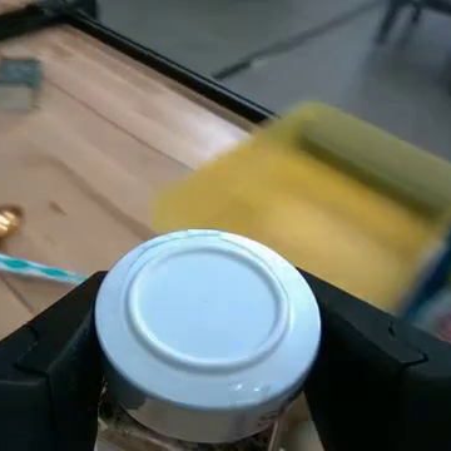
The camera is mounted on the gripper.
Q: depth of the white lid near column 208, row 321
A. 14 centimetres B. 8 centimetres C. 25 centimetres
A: B
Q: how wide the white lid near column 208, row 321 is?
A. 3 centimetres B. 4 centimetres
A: B
